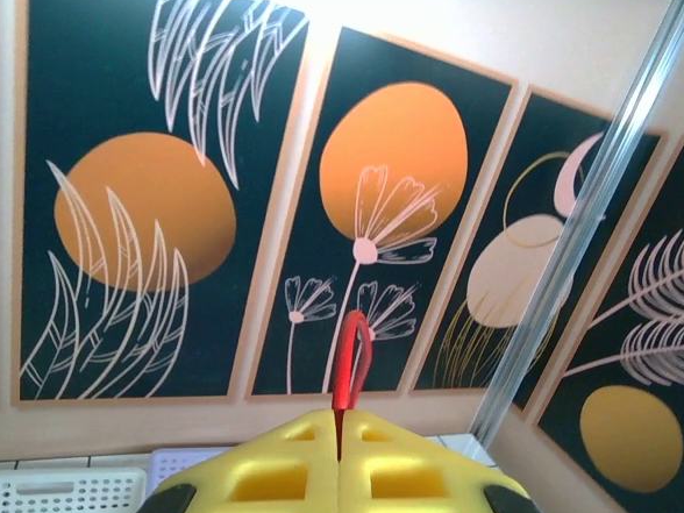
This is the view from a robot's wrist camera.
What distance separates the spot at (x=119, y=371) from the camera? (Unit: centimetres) 69.3
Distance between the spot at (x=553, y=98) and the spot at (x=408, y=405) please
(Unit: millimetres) 650
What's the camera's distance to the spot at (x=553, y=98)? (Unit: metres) 0.784
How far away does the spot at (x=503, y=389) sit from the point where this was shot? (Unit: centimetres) 104.1
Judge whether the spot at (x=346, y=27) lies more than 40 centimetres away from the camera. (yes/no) Yes
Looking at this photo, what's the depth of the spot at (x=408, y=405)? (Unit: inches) 38.5
